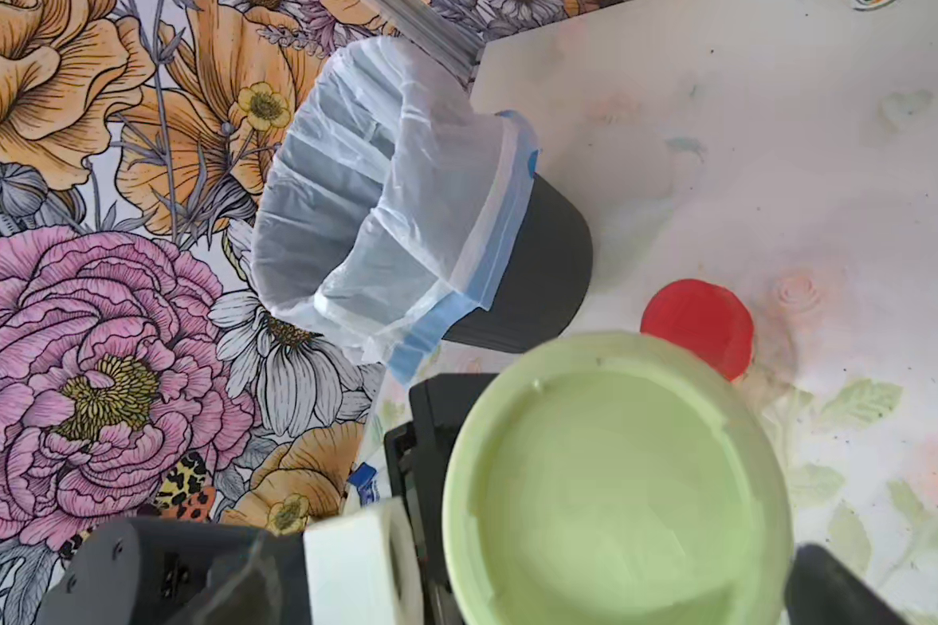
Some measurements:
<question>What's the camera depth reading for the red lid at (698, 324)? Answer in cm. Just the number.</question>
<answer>35.2</answer>
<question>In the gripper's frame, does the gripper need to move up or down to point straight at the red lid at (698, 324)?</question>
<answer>down</answer>
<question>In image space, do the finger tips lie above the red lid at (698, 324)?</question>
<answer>no</answer>
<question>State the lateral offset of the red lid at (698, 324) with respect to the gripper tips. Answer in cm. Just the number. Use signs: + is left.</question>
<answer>-10.7</answer>
